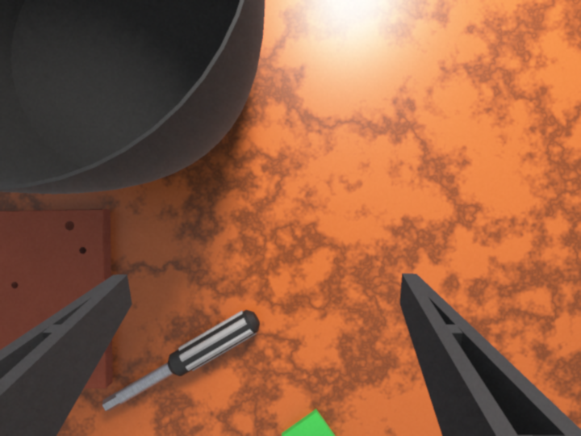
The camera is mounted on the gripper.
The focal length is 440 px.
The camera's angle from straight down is 2°.
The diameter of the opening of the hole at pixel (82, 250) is 0.004 meters.
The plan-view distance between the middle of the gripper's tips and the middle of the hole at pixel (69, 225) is 0.129 meters.
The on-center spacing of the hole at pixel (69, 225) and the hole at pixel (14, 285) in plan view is 0.048 meters.
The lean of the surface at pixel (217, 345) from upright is 82°.
